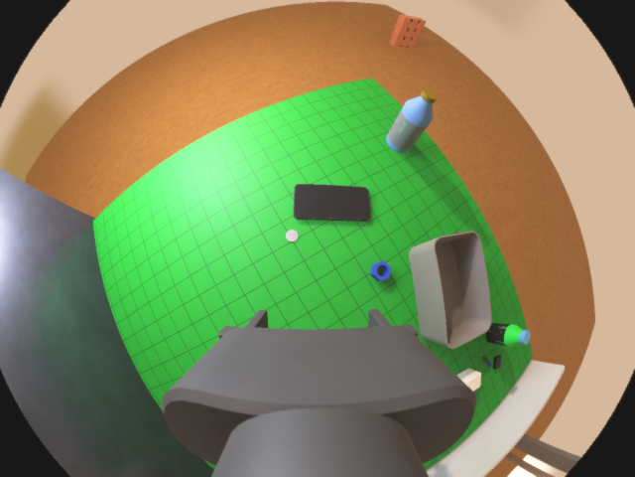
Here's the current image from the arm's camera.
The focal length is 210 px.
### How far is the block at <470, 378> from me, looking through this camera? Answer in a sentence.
It's about 30.4 cm away.

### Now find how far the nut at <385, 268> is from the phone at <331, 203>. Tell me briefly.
Best guess: 15.7 cm.

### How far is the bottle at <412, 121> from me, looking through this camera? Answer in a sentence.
It's 34.7 cm away.

